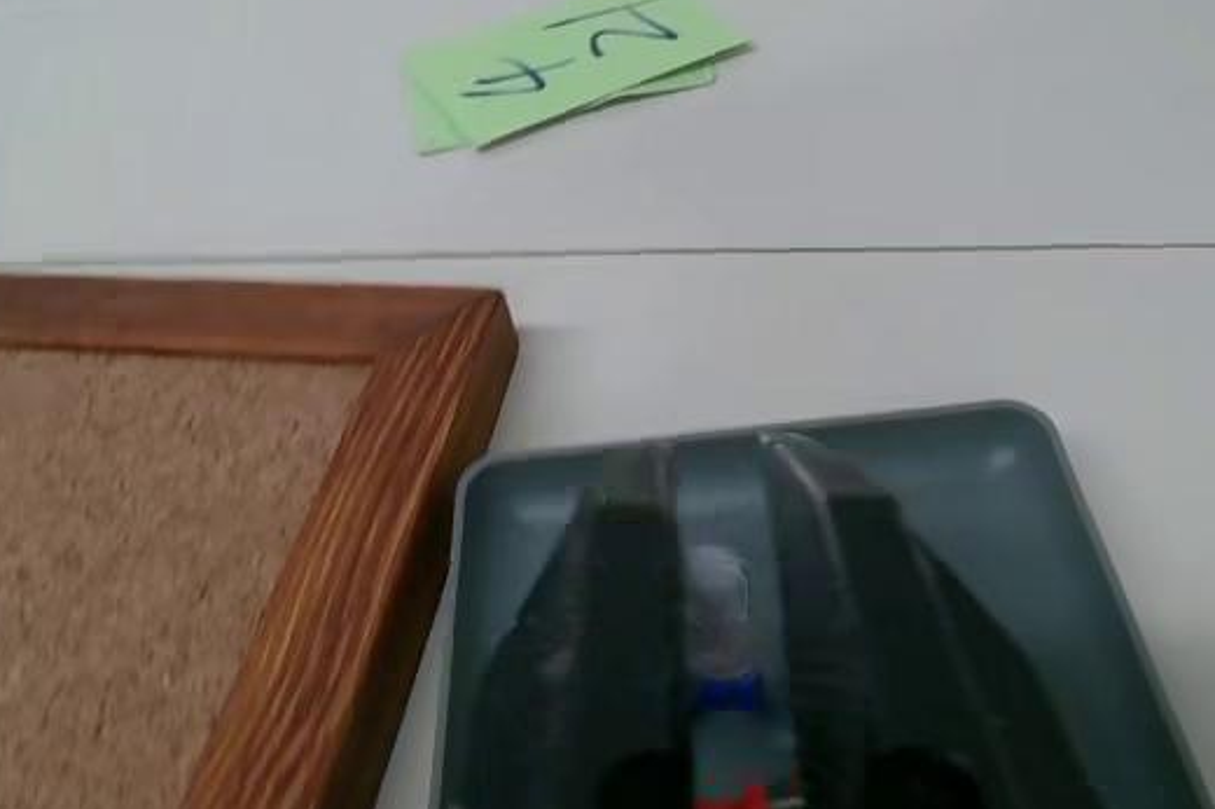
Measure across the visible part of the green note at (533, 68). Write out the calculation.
Real span ≈ 8.1 cm
Opposite edges: (434, 102), (711, 9)
Apparent span = √((711 - 434)² + (102 - 9)²) = 292 px
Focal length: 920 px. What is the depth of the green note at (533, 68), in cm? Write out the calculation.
Distance = focal length × real span / apparent span = 920 × 8.1 / 292 = 25.5 cm
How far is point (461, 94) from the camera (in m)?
0.240
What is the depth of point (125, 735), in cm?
12.3
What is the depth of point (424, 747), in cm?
12.9
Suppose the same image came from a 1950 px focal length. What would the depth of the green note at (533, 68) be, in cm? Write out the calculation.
Distance = focal length × real span / apparent span = 1950 × 8.1 / 292 = 54.1 cm
